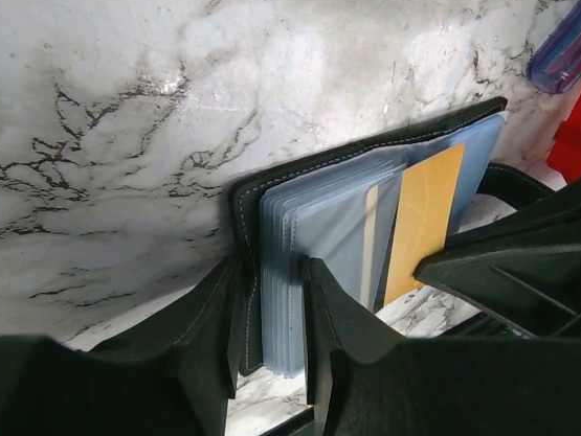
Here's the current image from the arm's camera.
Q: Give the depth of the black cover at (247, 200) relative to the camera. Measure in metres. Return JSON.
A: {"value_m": 0.134}
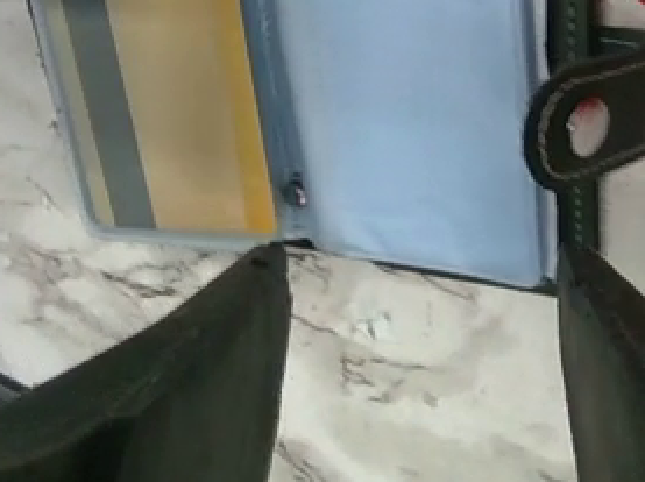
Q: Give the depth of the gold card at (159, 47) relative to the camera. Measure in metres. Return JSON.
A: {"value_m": 0.219}
